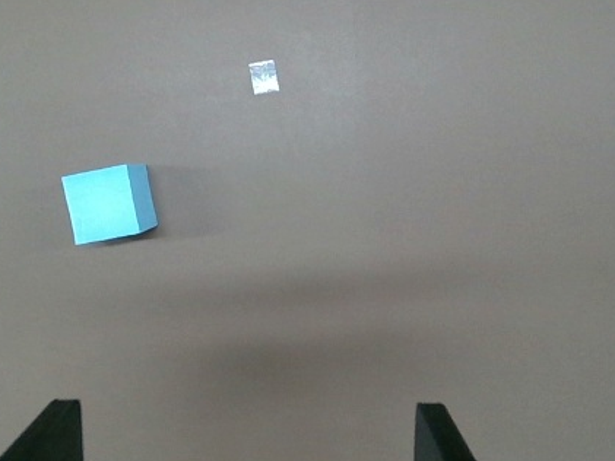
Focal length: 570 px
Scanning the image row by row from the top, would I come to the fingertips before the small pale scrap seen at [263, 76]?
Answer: no
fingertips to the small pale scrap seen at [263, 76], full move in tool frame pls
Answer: left 0.012 m, then up 0.147 m, then forward 0.394 m
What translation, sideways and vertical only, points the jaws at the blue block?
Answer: left 0.145 m, then up 0.026 m
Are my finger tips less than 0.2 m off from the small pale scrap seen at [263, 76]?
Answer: no
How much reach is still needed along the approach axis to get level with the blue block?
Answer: 0.339 m
